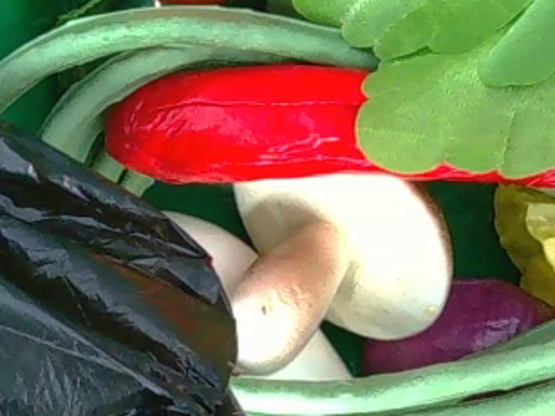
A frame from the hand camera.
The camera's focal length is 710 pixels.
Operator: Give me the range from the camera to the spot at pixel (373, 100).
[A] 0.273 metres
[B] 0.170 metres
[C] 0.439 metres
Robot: B
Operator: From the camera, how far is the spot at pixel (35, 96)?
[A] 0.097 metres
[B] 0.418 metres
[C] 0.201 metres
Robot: C
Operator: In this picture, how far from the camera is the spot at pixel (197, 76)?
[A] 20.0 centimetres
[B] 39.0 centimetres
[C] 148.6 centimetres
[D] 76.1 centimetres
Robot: A
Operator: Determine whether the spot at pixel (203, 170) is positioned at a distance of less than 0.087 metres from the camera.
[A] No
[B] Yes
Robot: A
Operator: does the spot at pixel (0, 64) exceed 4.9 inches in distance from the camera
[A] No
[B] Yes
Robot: B
